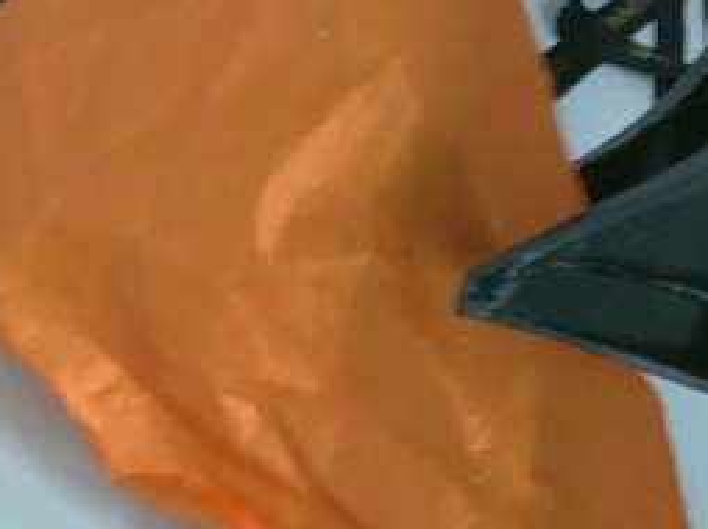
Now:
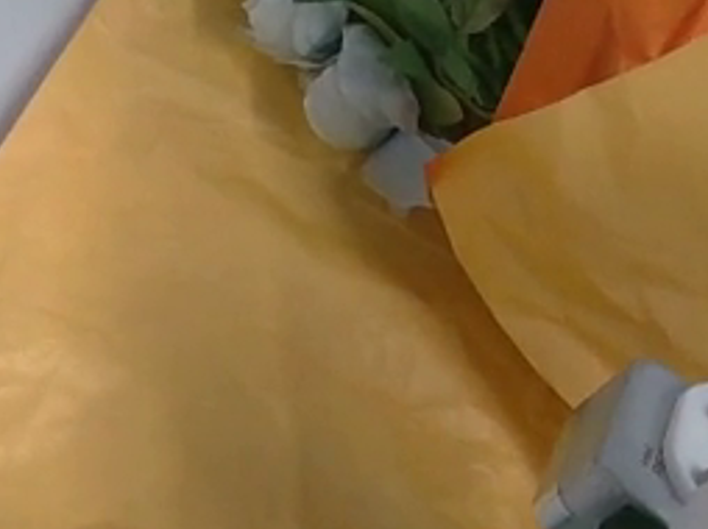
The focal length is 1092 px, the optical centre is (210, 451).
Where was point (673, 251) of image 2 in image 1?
[294, 378]
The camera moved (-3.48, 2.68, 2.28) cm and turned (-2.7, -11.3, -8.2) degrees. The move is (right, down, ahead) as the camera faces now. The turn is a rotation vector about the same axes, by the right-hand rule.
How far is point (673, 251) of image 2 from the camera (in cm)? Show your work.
In image 1: (294, 378)
Lens distortion: small
Corrected for the turn = (294, 378) rotated by (2.7, 11.3, 8.2) degrees = (531, 352)
Shift in x = 531 - 673 = -142 px
Pixels from centre = 531 - 210 = 321 px
Depth = (focal length × move right - pixels from centre × move ahead) / shift = (1092 × (-3.48) - 321 × 2.28) / (-142) = (-3800.16 - 731.88) / (-142) = -4532.04 / (-142) = 31.9 cm
